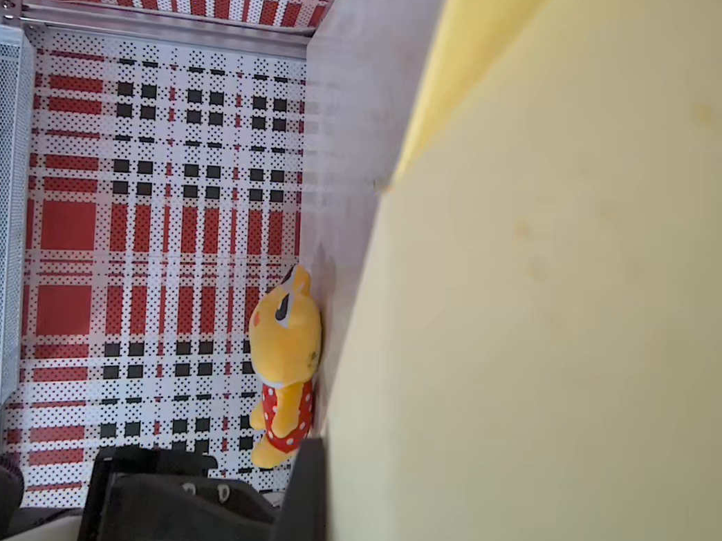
Prompt: Find the true width of the plush toy. Round it. Tell me briefly.
Response: Looks like 0.07 m.

Prompt: Camera-to-plush toy range? Round it. Tell me briefly.
Response: 0.49 m.

